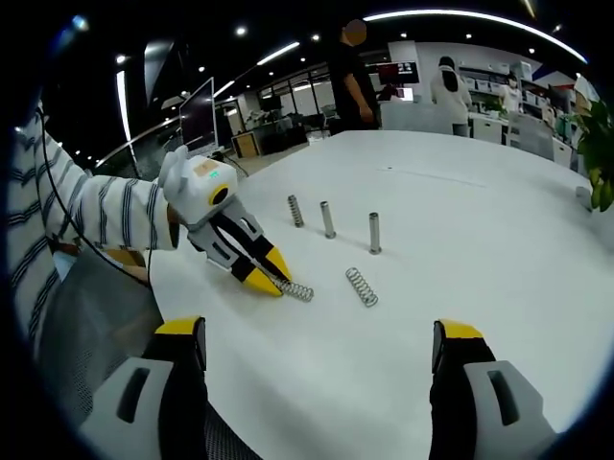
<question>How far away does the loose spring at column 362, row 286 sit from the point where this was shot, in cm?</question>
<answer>Maybe 21.9 cm.</answer>
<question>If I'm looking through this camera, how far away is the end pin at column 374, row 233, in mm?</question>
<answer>Its depth is about 247 mm.</answer>
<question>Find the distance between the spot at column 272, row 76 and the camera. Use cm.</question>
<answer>The camera is 448.1 cm from the spot at column 272, row 76.</answer>
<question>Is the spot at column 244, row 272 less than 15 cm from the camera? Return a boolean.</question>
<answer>false</answer>
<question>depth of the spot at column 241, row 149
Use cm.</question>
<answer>About 473.3 cm from the camera.</answer>
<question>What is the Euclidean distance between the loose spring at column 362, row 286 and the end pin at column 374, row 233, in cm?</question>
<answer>Close to 6.9 cm.</answer>
